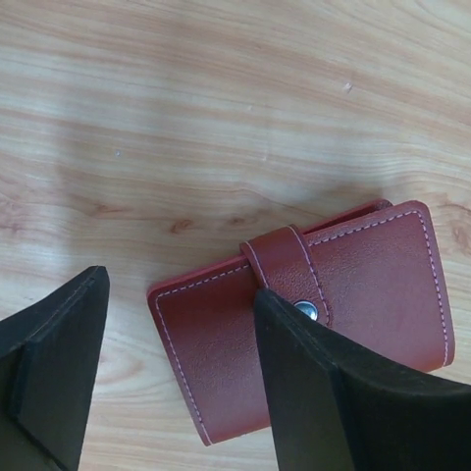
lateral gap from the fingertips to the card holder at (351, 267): Right: 62 mm.
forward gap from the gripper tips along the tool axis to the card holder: 8 mm.
